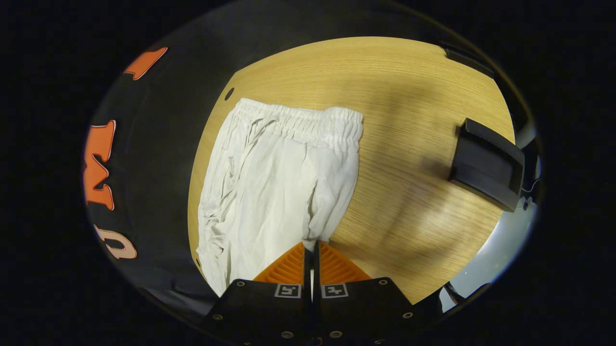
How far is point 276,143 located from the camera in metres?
0.18

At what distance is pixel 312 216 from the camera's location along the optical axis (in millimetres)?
138

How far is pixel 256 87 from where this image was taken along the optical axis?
268 mm

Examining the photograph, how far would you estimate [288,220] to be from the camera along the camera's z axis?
0.504 feet

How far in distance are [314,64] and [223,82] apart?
0.49 meters

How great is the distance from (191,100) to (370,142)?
24.10 inches

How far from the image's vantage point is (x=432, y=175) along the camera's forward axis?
0.302 feet

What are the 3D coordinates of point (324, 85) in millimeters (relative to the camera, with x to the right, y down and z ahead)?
(19, -132, 164)

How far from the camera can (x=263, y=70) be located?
277 mm

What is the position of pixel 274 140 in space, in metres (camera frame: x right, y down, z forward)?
(-0.043, -0.053, 0.185)

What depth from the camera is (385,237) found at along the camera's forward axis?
0.11 m

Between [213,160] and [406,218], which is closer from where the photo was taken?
[406,218]

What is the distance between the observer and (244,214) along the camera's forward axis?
195 mm

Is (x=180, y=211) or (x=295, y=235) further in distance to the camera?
(x=180, y=211)

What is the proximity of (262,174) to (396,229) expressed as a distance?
16.2 cm

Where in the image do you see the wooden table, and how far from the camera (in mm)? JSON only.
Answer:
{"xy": [409, 96], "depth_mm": 104}

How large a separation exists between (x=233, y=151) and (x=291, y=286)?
257mm
